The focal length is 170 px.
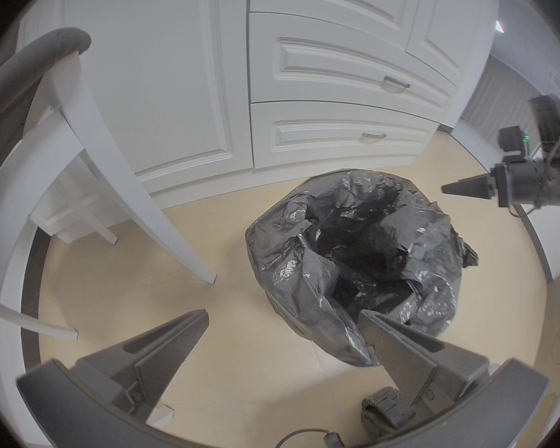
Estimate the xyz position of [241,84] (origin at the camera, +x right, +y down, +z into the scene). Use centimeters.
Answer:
(-7.6, -27.4, 26.9)

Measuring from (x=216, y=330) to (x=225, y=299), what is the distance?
6.9 centimetres

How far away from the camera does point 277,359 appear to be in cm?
27.5

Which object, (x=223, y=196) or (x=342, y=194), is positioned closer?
(x=342, y=194)

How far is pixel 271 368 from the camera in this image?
264mm

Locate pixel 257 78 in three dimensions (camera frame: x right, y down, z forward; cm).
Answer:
(-4.6, -28.8, 26.6)

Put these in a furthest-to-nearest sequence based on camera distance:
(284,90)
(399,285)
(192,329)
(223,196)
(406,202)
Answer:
1. (223,196)
2. (284,90)
3. (406,202)
4. (399,285)
5. (192,329)

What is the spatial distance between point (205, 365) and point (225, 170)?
0.465 meters

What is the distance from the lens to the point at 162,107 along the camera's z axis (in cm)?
24.6

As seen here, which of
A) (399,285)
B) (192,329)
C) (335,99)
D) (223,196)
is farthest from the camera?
(223,196)

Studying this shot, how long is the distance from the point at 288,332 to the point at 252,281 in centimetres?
13.7

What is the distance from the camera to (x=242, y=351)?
0.280m

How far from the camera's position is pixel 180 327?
0.064 metres

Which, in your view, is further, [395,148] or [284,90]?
[395,148]

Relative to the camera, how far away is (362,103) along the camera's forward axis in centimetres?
36.7

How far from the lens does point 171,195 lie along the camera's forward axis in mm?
436

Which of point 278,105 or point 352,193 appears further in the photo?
point 278,105

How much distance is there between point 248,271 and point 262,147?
0.312m

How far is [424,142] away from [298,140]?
0.630m

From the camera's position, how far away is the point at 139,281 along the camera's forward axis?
33.9cm

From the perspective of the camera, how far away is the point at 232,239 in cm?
42.5

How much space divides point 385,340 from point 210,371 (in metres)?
0.363

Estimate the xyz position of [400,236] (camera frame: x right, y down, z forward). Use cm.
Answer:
(14.1, 1.4, 16.8)
